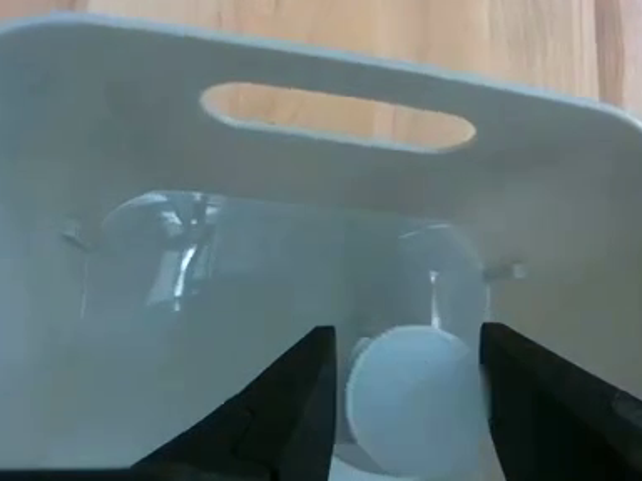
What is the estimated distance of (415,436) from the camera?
9.5 centimetres

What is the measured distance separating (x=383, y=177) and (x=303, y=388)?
0.08m

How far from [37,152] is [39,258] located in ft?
0.09

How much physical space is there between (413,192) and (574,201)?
43 mm

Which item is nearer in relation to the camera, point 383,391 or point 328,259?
point 383,391

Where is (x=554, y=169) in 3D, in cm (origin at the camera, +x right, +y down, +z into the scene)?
(5.4, -1.6, 12.2)

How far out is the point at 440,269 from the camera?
0.568 feet

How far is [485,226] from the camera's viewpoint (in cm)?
16.7

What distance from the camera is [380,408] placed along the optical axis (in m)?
0.10

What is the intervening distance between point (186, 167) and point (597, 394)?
11.2 centimetres

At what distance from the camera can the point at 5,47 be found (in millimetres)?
87

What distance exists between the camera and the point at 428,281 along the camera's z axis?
172 mm

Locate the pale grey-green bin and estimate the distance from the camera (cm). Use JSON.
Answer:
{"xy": [37, 147], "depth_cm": 10.9}

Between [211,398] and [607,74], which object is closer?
[211,398]

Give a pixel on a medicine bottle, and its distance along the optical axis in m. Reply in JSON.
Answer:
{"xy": [412, 399], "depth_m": 0.096}

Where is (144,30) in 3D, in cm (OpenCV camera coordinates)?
(-2.8, -3.3, 8.9)

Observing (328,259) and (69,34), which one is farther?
(328,259)

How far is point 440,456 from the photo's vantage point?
9.5 centimetres

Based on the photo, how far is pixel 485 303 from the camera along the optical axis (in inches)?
6.82
